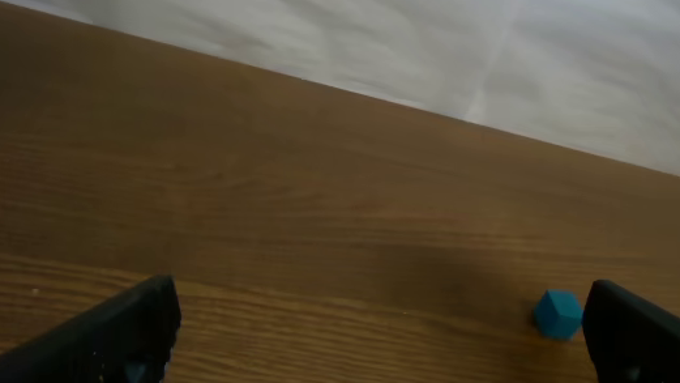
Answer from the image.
Query: Looking at the image, does the small blue cube sit to the right of the end effector? (yes/no)
Result: Yes
Query: After a 0.4 m push forward along its pointing axis, is the end effector still shy of the small blue cube? (yes/no)
Result: No
